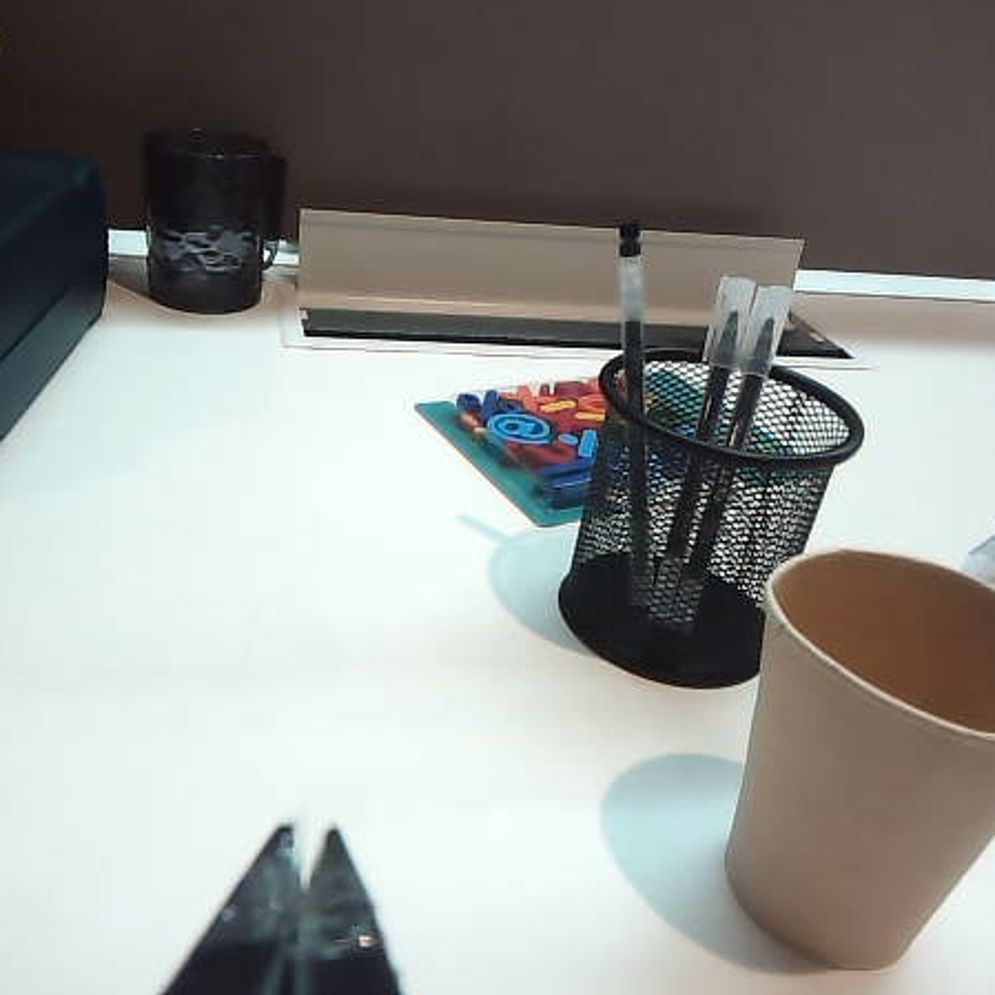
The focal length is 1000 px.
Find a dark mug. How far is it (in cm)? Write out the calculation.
Pixel: (209, 222)
Edges: (214, 131), (214, 313)
Span in pixels = 313 - 131 = 182 px
Physical span ≈ 11.6 cm
Depth = focal length * physical span / span in pixels = 1000 * 11.6 / 182 = 63.7 cm
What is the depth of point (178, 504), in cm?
44.0
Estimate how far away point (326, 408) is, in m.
0.539
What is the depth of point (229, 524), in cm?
42.9
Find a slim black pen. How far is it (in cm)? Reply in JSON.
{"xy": [632, 309], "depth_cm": 36.4}
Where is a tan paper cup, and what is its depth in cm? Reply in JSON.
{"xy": [905, 754], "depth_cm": 22.7}
